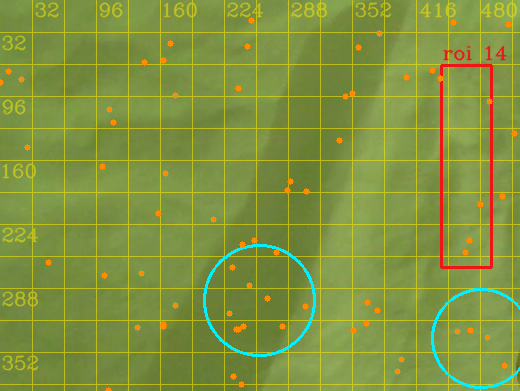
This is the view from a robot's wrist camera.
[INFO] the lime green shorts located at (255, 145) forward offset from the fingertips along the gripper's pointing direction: 90 mm.
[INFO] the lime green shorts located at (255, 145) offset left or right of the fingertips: 2 mm right.
